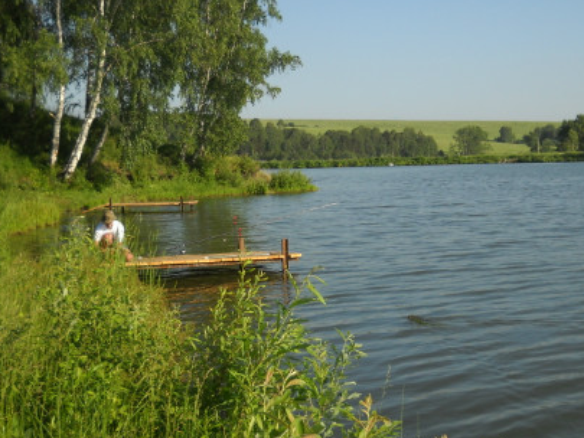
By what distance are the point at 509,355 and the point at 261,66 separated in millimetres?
34432

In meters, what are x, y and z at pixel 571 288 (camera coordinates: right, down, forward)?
(5.49, 1.38, 13.75)

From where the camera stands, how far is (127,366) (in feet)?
18.4

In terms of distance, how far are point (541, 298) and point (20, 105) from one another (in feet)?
104

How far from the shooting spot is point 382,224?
1108 inches

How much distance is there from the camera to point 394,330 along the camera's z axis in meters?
11.1

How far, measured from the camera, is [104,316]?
583cm

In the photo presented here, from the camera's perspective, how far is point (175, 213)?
33.1m

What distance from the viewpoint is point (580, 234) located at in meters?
22.4

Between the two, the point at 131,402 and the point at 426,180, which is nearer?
the point at 131,402

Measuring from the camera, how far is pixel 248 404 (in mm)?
4406

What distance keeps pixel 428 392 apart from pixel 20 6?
98.7 feet

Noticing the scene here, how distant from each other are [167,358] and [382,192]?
45458 mm

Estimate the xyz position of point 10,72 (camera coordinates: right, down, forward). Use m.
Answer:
(-11.18, -5.86, 29.02)

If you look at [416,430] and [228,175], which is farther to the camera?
[228,175]

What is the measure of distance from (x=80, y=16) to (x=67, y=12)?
1.01 meters

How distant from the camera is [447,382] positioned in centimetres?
864

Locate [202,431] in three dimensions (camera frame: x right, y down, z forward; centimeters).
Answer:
(-59, 140, 485)

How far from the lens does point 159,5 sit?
104 feet

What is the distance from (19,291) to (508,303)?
27.6ft

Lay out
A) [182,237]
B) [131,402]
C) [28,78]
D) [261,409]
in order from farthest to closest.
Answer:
[28,78] → [182,237] → [131,402] → [261,409]

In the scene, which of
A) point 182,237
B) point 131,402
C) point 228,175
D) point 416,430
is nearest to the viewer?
point 131,402

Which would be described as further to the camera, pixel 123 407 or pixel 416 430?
pixel 416 430
